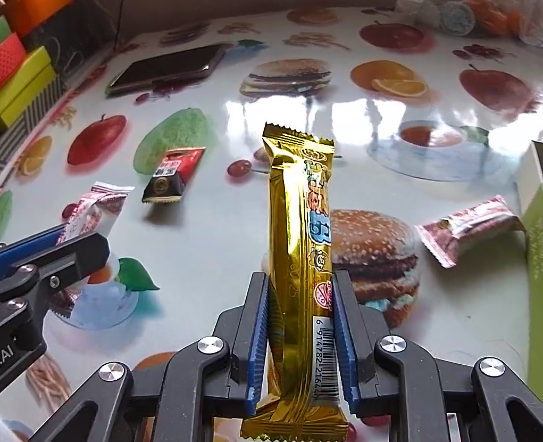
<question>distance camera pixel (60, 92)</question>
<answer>about 464 mm</answer>
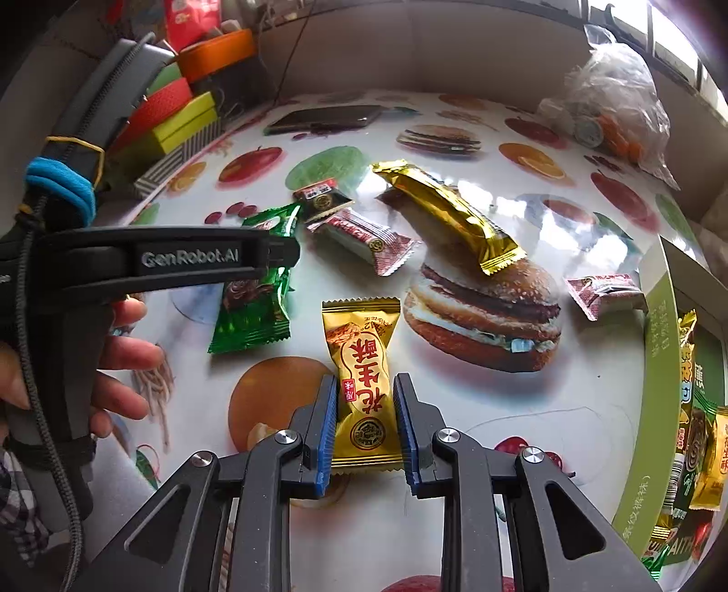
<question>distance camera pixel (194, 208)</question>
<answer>about 255 mm</answer>
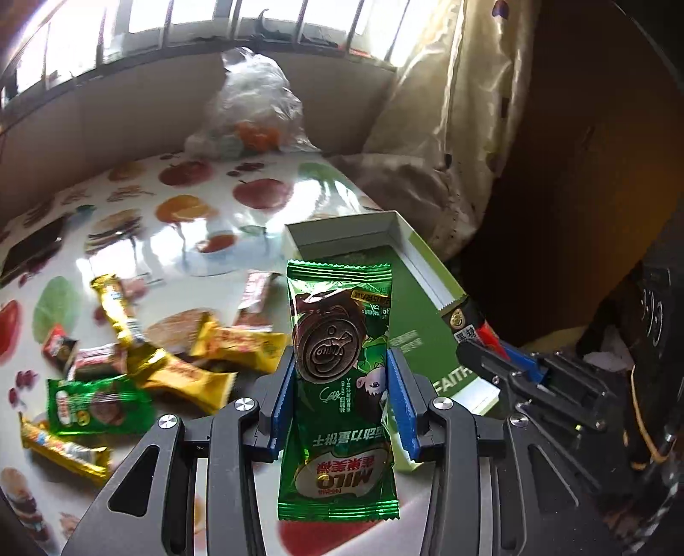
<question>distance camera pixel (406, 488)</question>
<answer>about 159 mm</answer>
